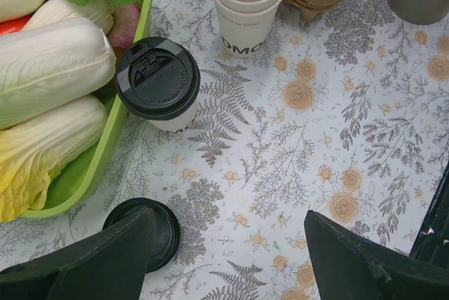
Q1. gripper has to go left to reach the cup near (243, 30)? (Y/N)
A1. N

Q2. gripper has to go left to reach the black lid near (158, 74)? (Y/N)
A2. Y

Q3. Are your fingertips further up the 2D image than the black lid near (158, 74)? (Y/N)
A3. N

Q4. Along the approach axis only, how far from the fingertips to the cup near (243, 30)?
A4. ~28.8 centimetres

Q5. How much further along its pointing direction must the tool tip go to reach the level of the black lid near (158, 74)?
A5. ~19.8 centimetres

